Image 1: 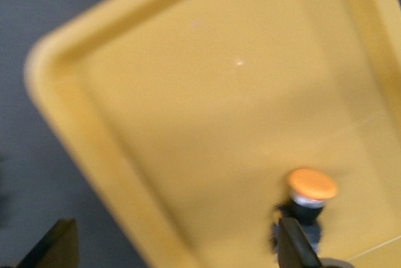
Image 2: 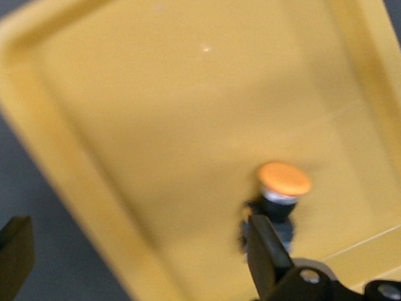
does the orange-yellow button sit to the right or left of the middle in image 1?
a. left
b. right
b.

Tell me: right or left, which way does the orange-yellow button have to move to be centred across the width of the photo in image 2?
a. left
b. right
a.

